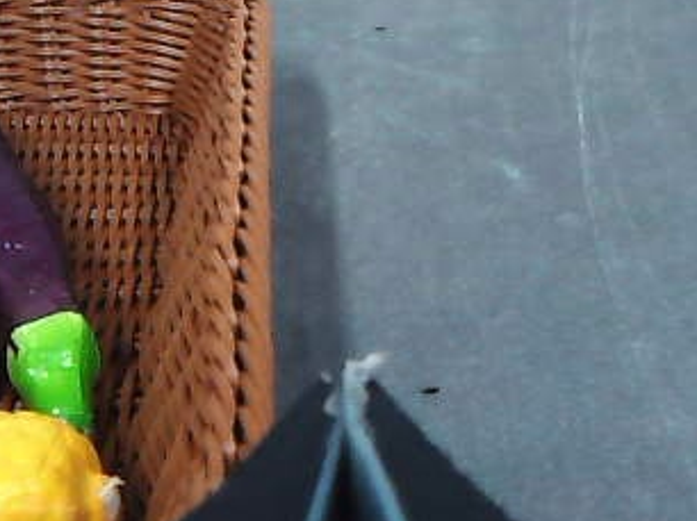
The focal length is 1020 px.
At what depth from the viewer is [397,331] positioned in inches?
12.52

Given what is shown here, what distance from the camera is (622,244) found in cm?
35.2

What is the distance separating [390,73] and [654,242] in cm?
14.9

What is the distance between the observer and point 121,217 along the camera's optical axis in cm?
34.9

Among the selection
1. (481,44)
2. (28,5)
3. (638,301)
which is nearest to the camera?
(638,301)

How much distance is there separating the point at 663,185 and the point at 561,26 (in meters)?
0.136

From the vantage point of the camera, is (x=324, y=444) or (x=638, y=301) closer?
(x=324, y=444)

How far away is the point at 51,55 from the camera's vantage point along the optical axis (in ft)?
1.269

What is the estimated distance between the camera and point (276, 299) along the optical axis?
1.086 feet

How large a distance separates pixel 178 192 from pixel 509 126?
0.469 ft

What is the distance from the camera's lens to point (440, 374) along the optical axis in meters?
0.303

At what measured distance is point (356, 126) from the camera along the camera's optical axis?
41.3 centimetres

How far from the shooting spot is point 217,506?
0.095 metres

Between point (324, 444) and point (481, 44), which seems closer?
point (324, 444)

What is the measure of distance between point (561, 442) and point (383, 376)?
0.054 metres

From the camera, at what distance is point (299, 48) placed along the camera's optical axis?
0.465 metres

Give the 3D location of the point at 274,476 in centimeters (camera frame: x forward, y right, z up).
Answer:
(10.1, -0.7, -2.1)

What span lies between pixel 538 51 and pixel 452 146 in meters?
0.095

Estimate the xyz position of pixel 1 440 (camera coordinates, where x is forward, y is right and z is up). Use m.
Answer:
(0.213, -0.071, -0.037)

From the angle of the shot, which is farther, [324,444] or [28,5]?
[28,5]

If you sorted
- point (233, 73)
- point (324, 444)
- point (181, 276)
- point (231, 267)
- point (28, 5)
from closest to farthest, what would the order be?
point (324, 444) → point (231, 267) → point (181, 276) → point (233, 73) → point (28, 5)

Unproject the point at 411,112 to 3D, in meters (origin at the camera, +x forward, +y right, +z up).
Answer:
(0.421, 0.026, 0.061)

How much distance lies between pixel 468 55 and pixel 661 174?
0.116m
